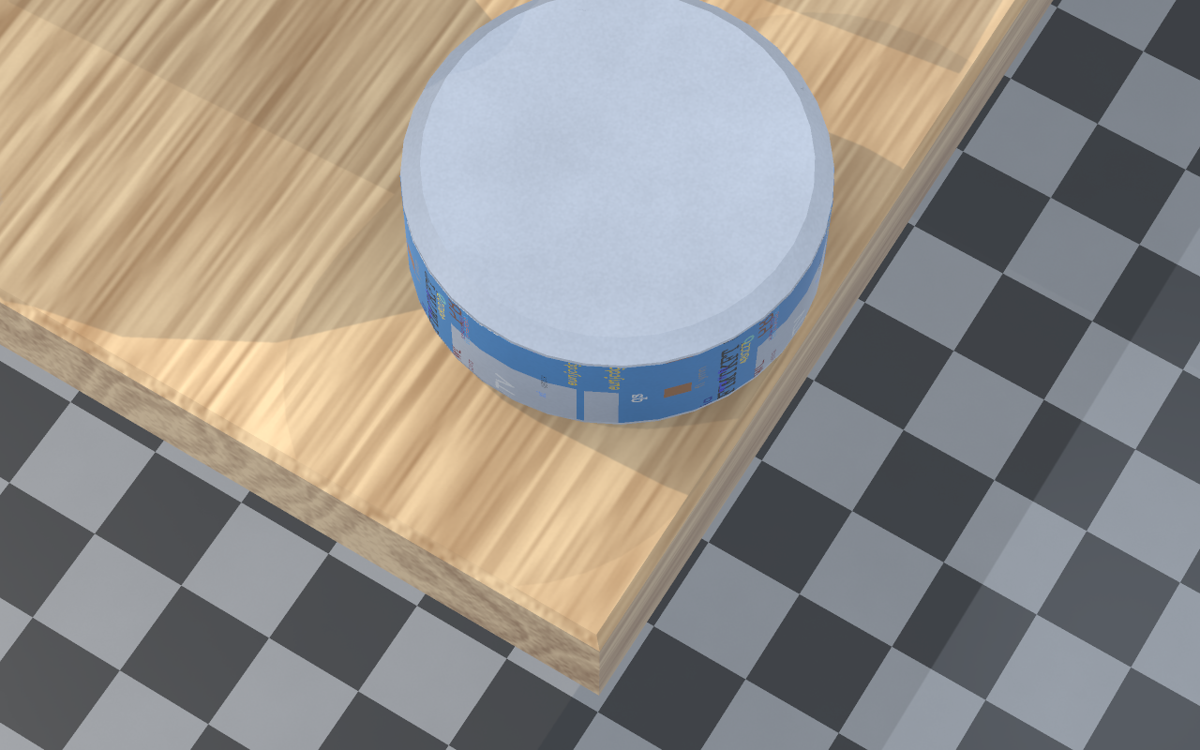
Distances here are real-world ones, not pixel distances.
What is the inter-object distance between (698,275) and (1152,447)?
829mm

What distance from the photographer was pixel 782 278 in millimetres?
619

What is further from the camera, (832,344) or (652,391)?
(832,344)

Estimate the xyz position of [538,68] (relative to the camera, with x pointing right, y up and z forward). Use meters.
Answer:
(-0.012, 0.060, 0.637)

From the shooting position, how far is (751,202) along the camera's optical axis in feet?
2.05

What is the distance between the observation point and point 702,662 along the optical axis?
1.37 metres

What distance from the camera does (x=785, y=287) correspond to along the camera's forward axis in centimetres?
62.0

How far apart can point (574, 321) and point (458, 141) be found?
0.04m

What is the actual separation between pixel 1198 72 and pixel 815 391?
245mm

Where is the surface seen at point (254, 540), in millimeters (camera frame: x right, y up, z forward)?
(-149, -71, 1393)

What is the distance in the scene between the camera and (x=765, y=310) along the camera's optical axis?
61.8cm

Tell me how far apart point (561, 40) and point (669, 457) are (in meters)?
0.09

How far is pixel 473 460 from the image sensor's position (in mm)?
639

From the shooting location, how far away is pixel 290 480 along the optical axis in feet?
2.12

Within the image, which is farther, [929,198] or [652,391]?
[929,198]

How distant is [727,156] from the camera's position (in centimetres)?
62.9

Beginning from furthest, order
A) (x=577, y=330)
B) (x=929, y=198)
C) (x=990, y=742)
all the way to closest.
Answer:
(x=929, y=198) > (x=990, y=742) > (x=577, y=330)
